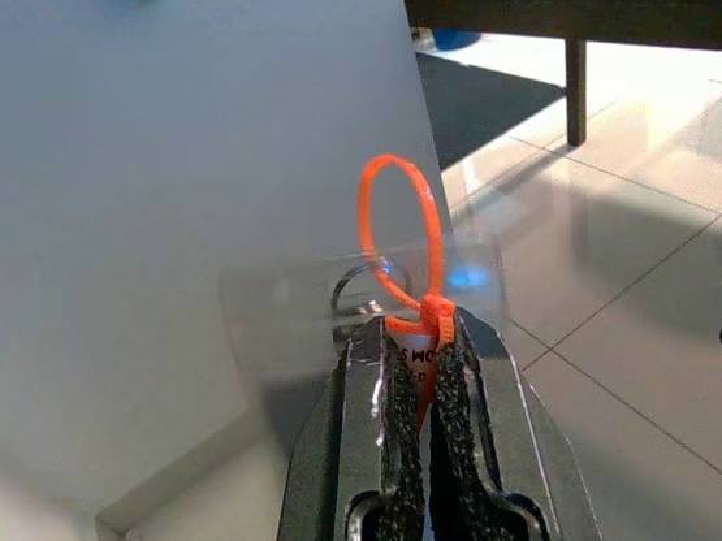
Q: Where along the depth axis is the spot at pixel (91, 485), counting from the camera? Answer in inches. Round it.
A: Close to 33 in.
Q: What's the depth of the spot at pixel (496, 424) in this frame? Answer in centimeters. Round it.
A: 7 cm, roughly.
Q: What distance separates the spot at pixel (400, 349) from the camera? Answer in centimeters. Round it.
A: The spot at pixel (400, 349) sits about 10 cm away.
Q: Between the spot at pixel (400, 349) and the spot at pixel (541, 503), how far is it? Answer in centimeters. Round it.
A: Around 4 cm, point to point.
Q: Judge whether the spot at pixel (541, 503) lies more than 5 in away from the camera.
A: No.
